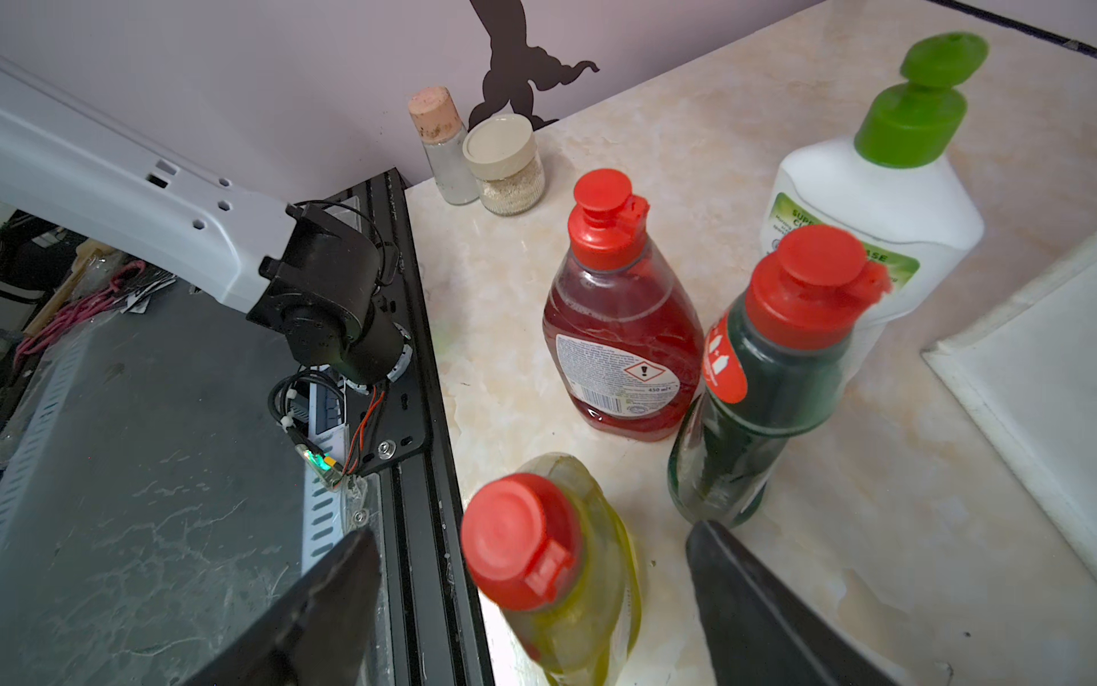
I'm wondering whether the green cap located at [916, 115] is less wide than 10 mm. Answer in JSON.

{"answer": false}

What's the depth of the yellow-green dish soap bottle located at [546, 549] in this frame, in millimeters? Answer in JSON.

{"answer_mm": 88}

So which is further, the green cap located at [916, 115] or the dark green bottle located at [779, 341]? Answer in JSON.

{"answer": "green cap"}

